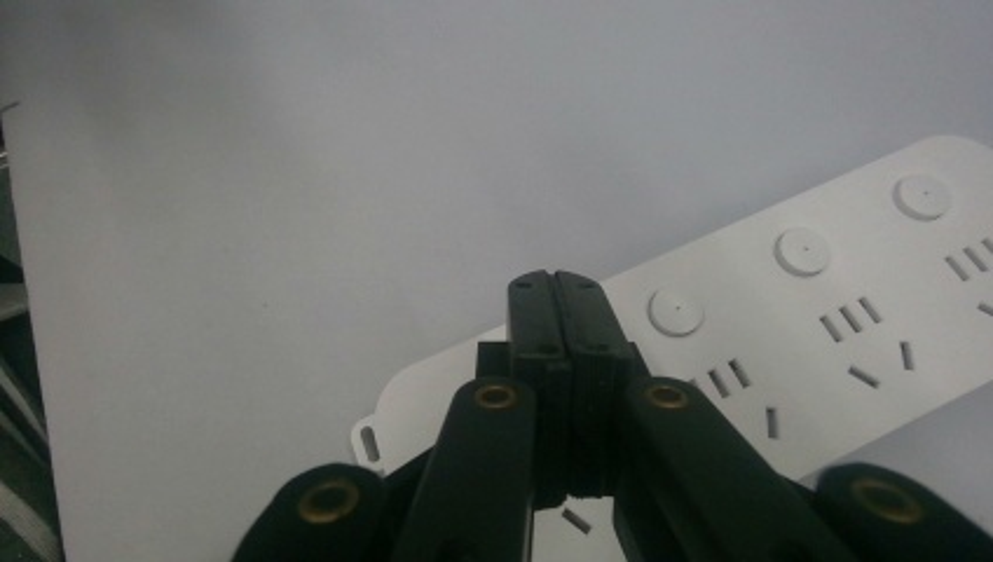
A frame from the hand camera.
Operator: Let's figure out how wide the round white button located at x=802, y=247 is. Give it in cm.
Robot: 1.4
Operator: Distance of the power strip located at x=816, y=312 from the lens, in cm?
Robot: 14.1
